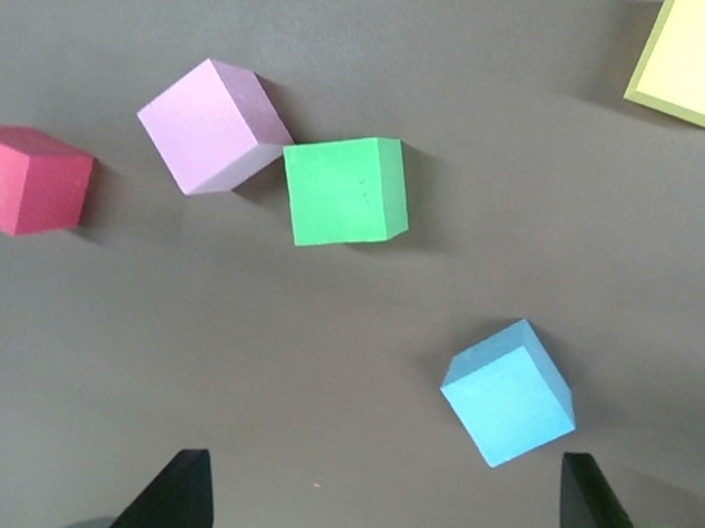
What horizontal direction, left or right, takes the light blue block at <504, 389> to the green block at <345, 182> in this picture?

Left.

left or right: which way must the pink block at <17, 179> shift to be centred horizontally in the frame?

Right.

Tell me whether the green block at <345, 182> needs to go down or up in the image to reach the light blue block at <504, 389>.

Down.

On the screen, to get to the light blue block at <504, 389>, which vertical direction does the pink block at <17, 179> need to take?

Down.

